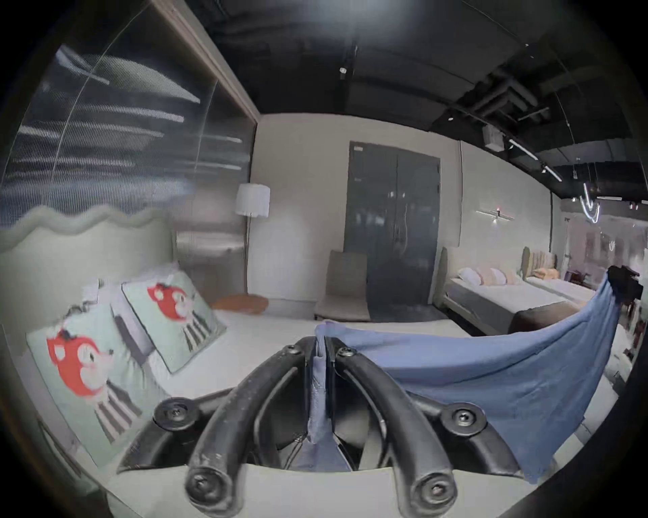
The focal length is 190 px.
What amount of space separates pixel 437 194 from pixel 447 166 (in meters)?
0.538

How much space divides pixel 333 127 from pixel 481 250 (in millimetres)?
3021

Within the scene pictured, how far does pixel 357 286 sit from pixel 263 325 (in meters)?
0.999

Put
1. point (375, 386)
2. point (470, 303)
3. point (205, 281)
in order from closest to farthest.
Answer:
1. point (375, 386)
2. point (205, 281)
3. point (470, 303)

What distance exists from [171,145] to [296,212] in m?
1.755

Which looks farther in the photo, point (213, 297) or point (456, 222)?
point (456, 222)

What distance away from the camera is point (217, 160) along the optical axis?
1.606 metres

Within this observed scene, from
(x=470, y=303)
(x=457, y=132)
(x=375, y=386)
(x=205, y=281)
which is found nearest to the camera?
(x=375, y=386)

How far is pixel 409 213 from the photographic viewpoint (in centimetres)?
254.8

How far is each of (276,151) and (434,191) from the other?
2.389 m

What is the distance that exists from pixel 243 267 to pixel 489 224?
4.056 meters

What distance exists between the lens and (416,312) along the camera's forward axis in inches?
99.47

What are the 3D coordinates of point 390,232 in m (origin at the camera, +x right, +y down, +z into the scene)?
(0.935, -0.375, 2.591)

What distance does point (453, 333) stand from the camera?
95.4cm

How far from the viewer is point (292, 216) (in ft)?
8.253

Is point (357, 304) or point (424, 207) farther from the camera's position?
point (424, 207)

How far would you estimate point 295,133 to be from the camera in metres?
2.349

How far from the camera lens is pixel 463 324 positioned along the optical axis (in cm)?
202.2

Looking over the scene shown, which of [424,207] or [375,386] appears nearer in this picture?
[375,386]

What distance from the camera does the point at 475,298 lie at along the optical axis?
1803 mm

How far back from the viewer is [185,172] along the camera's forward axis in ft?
3.818

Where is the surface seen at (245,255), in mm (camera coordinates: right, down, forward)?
(-1102, -40, 2518)

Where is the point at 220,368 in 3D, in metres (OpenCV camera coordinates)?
(-0.418, 0.441, 0.615)
